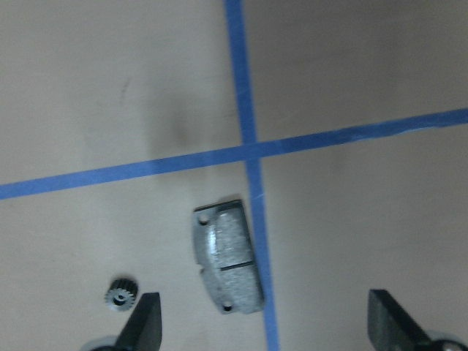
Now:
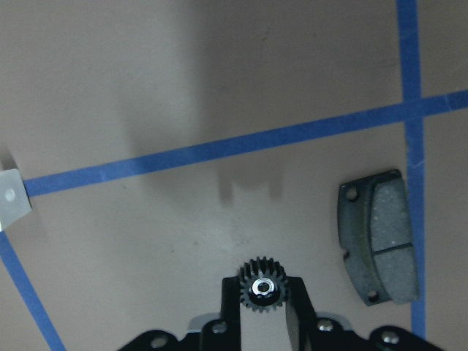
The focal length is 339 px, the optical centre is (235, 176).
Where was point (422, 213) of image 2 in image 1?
[265, 237]
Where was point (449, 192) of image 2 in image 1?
[287, 221]
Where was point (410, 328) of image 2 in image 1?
[264, 335]
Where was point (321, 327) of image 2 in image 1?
on the gripper
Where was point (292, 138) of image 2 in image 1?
[151, 168]
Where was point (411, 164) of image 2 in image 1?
[252, 196]
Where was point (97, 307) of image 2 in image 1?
out of view
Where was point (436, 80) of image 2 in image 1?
[267, 131]
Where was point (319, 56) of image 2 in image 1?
[169, 105]
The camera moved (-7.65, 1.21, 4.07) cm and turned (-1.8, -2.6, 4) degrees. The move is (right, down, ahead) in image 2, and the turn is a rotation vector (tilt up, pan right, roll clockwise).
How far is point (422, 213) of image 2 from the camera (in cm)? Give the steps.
In image 1: (265, 237)
Lens distortion: small
Without the rotation = (265, 237) rotated by (1.8, 2.6, -4) degrees = (284, 224)
Shift in x = 284 − 422 = -138 px
Pixels from centre = 284 − 235 = 49 px
Depth = (focal length × move right − pixels from centre × move ahead) ÷ shift = (339 × (-7.65) − 49 × 4.07) ÷ (-138) = (-2593.35 − 199.43) ÷ (-138) = -2792.78 ÷ (-138) = 20.2 cm
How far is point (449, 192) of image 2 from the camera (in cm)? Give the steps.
In image 1: (287, 221)
Lens distortion: small
Without the rotation = (287, 221) rotated by (1.8, 2.6, -4) degrees = (305, 206)
Shift in x = 305 − 449 = -144 px
Pixels from centre = 305 − 235 = 70 px
Depth = (focal length × move right − pixels from centre × move ahead) ÷ shift = (339 × (-7.65) − 70 × 4.07) ÷ (-144) = (-2593.35 − 284.9) ÷ (-144) = -2878.25 ÷ (-144) = 20.0 cm
